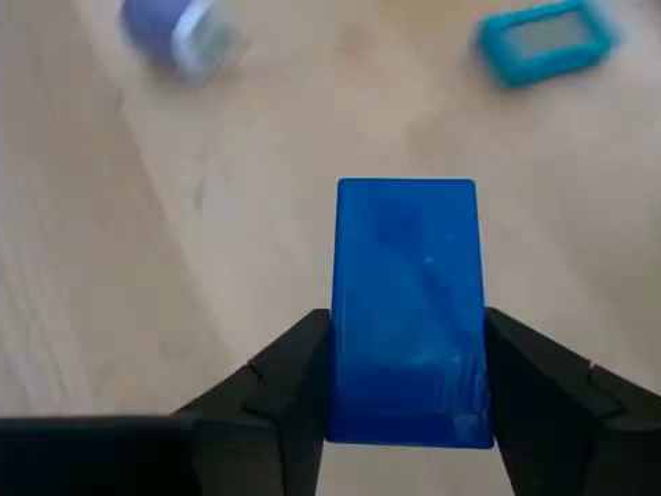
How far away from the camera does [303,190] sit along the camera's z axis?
0.194 metres

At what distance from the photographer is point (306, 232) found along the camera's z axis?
187 millimetres

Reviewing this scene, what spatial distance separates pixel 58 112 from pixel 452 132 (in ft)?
0.586

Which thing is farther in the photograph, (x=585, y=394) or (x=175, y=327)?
(x=175, y=327)

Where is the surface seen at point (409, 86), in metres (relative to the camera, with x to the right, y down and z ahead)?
(0.039, -0.079, 0.216)

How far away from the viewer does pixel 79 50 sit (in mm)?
219

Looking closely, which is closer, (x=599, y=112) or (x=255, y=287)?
(x=255, y=287)

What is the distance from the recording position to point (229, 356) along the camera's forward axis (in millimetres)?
168

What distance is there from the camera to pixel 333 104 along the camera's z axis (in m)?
0.211

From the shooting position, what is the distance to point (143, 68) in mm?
216

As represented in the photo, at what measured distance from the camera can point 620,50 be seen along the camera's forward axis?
0.748 feet

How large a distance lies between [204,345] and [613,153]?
20.3cm

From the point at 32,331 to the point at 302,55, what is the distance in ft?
0.544

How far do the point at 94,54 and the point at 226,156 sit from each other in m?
0.087

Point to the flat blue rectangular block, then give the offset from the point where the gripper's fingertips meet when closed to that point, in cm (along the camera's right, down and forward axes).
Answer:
(408,310), offset (0.0, -0.4, -0.4)

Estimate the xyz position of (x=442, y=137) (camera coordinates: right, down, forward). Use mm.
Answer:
(53, -52, 206)

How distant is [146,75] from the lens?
0.215m

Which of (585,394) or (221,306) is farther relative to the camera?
(221,306)
